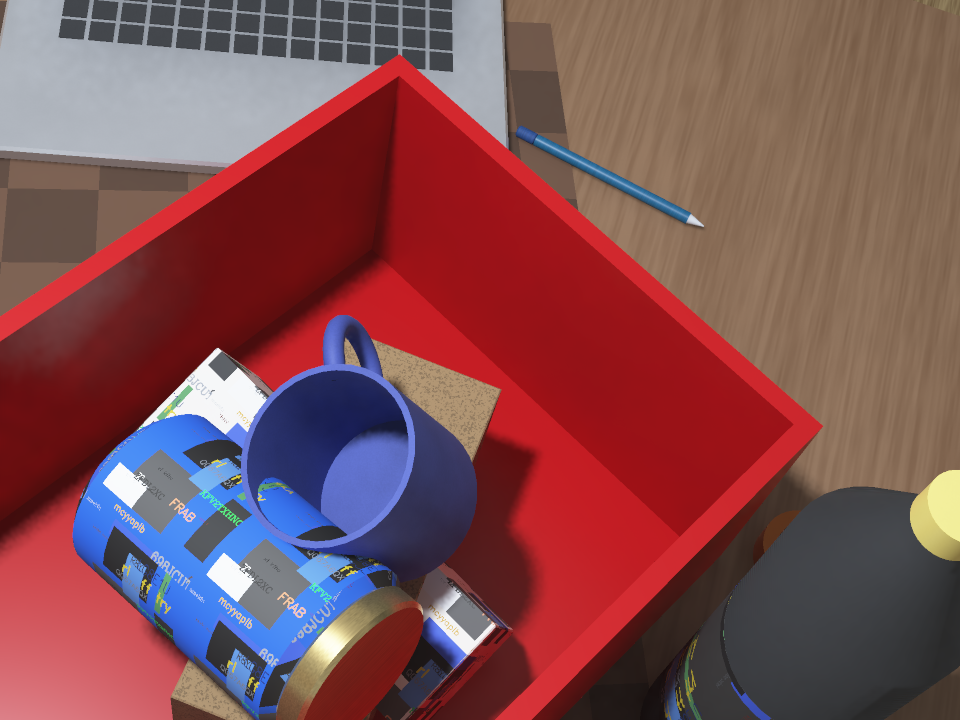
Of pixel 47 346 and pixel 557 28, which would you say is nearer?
pixel 47 346

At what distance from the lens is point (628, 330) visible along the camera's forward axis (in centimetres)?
75.5

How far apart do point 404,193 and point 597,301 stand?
14.9 centimetres

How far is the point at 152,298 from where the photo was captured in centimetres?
73.7

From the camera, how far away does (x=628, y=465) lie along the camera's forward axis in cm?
83.9

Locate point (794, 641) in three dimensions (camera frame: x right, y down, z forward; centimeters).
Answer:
(12.9, 11.5, 58.6)

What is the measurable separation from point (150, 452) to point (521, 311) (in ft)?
0.843

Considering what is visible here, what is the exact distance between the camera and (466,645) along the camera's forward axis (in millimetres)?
699

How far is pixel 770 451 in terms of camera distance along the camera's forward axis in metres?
0.689

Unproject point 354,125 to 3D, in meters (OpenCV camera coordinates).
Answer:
(-0.068, -0.126, 0.771)

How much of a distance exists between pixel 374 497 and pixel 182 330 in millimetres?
166

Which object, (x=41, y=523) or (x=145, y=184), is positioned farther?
(x=145, y=184)

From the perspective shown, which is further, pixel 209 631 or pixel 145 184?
pixel 145 184

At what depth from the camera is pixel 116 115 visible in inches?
36.31

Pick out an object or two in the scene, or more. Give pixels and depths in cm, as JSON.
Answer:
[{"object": "jar", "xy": [243, 577], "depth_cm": 61.1}, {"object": "mug", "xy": [363, 460], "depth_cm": 70.9}]

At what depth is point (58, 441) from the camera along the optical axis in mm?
771

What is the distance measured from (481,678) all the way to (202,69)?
0.444 meters

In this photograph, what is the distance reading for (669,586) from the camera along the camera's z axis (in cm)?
67.7
